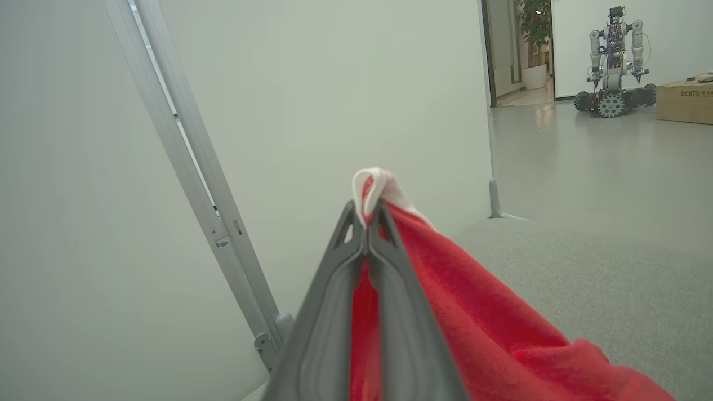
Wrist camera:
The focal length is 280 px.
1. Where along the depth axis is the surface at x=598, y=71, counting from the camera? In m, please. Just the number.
2.27
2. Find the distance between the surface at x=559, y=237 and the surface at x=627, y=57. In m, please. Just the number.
2.78
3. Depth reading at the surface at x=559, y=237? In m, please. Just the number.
0.45
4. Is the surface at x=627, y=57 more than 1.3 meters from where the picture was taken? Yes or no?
yes
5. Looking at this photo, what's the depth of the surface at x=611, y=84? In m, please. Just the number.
2.12
